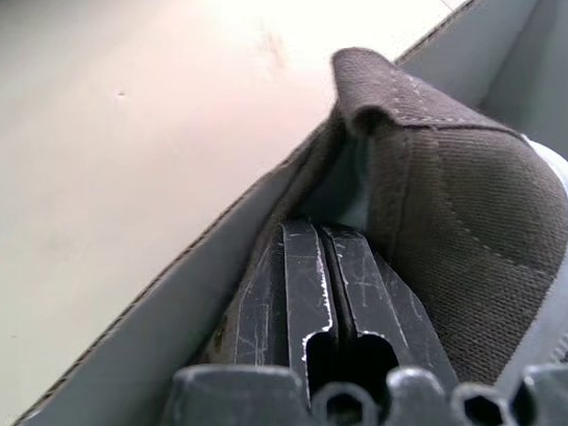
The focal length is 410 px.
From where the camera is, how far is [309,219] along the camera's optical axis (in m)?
0.10

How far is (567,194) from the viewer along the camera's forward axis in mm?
78

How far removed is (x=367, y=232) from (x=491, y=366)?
3.4 cm

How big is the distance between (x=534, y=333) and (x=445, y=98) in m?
0.05

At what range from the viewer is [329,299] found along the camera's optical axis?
0.07m

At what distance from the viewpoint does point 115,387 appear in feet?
0.38

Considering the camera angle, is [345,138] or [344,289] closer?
[344,289]

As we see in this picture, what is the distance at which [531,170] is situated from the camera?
0.08 meters

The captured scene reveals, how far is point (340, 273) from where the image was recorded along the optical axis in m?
0.07

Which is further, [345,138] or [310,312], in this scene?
[345,138]

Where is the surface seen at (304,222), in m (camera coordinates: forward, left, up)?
(0.093, -0.005, -0.002)

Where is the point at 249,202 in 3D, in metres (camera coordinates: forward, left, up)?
(0.100, 0.008, 0.003)

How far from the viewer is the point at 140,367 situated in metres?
0.12

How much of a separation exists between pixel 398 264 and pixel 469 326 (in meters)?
0.02

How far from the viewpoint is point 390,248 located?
0.09m

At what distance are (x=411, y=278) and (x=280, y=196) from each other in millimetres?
36

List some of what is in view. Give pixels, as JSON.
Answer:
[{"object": "white inner wall", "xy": [164, 308]}]
